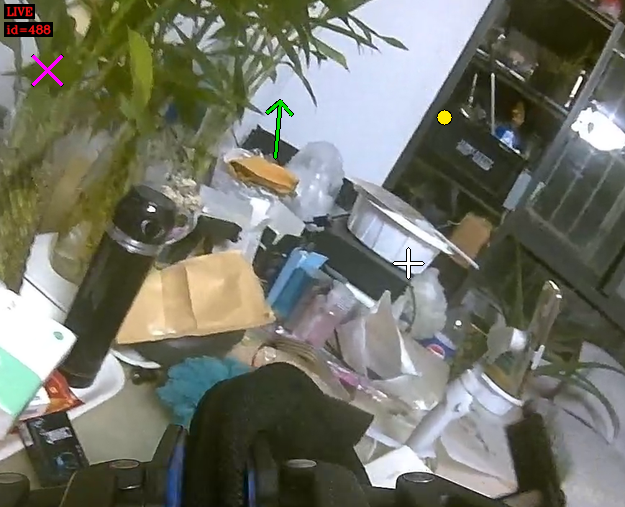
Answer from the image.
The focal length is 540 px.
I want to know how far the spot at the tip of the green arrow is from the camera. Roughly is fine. It's about 5 feet away.
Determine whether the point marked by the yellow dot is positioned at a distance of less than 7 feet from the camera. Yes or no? yes
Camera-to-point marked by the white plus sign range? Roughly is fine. 4 feet or so.
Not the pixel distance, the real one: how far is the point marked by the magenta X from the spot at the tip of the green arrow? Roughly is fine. Just about 4 feet.
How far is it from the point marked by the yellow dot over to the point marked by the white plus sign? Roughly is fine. Somewhere around 2 feet.
